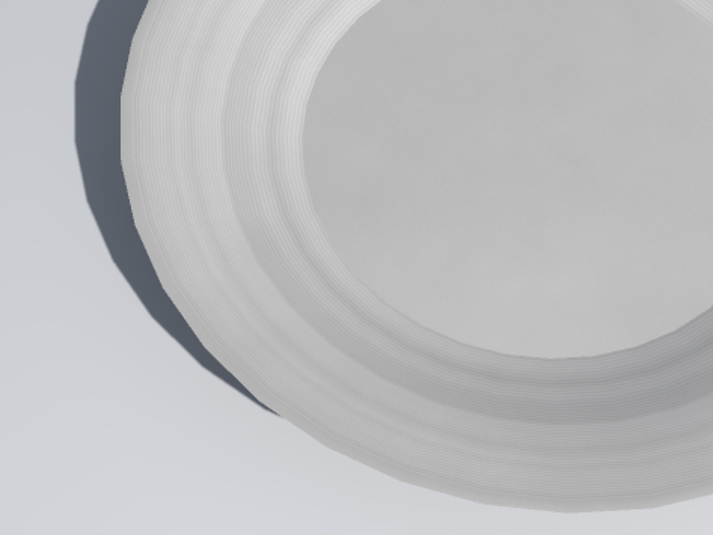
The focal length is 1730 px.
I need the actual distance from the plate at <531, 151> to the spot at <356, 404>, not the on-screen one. About 9.5 cm
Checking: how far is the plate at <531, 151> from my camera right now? About 47.3 cm
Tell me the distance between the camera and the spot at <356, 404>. About 42.2 cm
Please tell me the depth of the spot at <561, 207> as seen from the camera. About 46.5 cm
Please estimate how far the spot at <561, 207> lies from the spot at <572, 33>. About 5.8 cm
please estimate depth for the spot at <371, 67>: About 48.6 cm
